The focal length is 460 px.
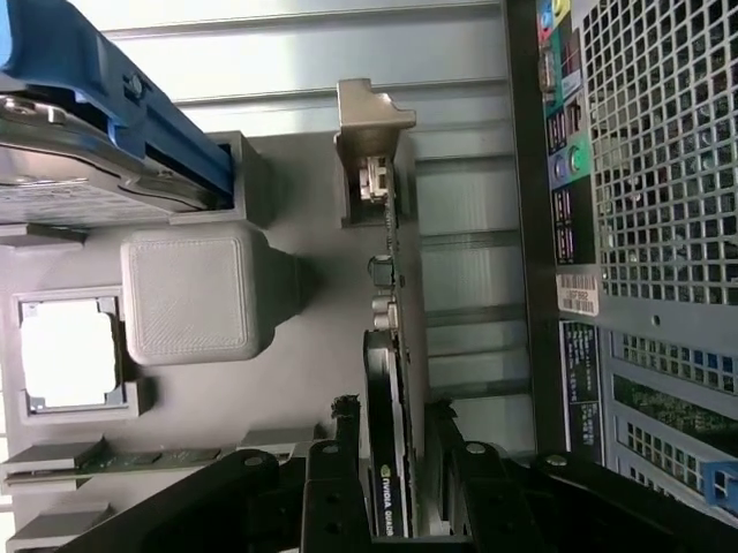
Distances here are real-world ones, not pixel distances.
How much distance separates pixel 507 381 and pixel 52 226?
0.771 feet

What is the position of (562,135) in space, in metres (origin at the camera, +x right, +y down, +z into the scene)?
(0.088, -0.066, 0.204)

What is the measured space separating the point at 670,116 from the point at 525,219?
0.287 ft

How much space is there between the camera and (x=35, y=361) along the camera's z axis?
214 millimetres

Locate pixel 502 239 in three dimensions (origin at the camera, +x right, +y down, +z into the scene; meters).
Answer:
(0.070, -0.023, 0.237)

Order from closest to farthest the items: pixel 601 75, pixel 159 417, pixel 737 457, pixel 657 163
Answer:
pixel 737 457
pixel 657 163
pixel 601 75
pixel 159 417

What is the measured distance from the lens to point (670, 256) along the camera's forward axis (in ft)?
0.469

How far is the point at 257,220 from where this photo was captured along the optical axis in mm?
208

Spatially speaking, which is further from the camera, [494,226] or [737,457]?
[494,226]

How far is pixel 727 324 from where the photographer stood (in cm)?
12.0

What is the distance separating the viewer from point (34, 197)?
144 mm

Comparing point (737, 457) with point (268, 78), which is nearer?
point (737, 457)

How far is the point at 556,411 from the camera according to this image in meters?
0.225

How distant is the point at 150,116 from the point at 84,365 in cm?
15.1

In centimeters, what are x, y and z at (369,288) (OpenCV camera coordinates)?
(0.1, 0.3, 23.3)

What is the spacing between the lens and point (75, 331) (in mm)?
215

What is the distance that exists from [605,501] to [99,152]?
0.435 ft

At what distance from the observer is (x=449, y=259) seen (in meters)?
0.238

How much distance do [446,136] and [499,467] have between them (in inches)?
7.15

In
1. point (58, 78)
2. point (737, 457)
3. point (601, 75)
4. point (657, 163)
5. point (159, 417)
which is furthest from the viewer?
point (159, 417)

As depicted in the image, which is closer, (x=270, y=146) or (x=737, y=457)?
(x=737, y=457)

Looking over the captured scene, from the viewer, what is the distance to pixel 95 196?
0.487 ft

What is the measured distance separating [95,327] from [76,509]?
0.098 m
